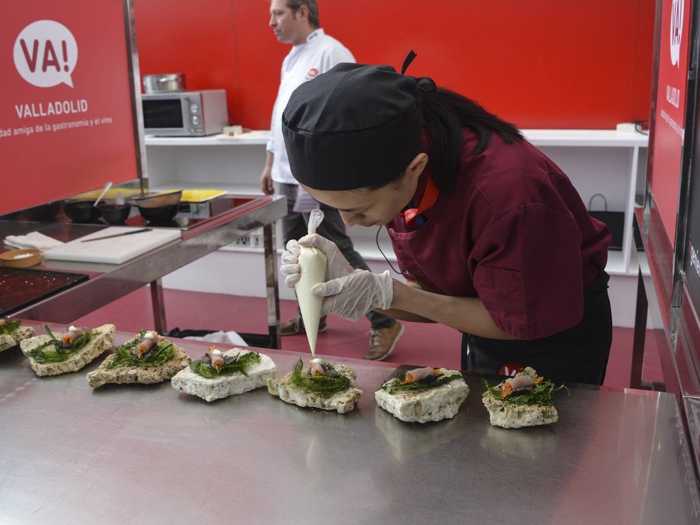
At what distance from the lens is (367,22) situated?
15.1 feet

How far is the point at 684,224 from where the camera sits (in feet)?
4.89

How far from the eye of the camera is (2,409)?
1.37 m

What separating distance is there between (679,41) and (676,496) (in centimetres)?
118

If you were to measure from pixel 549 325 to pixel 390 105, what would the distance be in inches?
21.1

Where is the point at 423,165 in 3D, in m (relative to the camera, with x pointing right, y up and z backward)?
(0.15, 0.19, -1.35)

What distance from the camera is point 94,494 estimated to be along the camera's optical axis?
1.09 meters

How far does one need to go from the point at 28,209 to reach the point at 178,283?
246 cm

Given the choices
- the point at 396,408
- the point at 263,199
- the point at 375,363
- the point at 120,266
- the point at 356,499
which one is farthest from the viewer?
the point at 263,199

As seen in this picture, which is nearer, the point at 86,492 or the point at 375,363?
the point at 86,492

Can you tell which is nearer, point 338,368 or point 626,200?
point 338,368

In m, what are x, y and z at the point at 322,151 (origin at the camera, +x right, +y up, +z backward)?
(-0.05, 0.21, -1.29)

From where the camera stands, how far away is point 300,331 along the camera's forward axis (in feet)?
13.4

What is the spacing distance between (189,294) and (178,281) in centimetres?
18

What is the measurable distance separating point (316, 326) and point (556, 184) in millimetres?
573

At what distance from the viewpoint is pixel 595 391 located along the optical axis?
4.55 ft

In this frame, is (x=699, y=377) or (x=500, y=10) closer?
(x=699, y=377)

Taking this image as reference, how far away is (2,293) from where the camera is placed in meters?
1.90

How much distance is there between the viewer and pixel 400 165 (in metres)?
1.31

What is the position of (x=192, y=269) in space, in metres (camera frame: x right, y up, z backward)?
(-1.13, -0.05, -4.89)

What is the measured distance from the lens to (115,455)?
120 cm

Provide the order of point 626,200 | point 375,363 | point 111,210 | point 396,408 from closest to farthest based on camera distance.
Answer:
1. point 396,408
2. point 375,363
3. point 111,210
4. point 626,200

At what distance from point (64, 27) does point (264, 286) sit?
2.38 m
